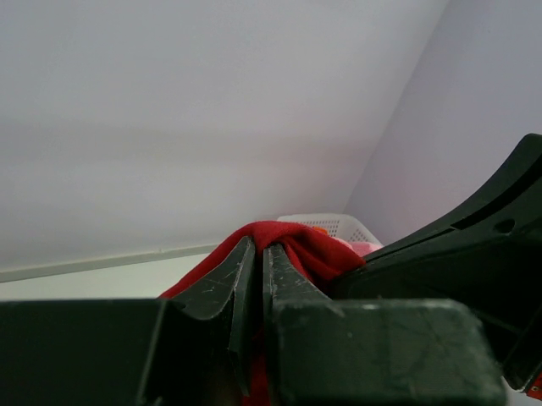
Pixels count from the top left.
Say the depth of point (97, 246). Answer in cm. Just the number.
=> 67.6
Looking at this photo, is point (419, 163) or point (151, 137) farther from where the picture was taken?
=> point (419, 163)
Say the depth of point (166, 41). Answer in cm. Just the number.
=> 51.2
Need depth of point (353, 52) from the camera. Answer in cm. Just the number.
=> 69.7
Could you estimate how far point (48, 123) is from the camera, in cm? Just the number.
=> 49.9
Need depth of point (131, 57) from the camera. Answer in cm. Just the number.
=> 50.0
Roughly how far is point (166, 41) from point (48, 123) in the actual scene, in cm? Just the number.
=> 21.8
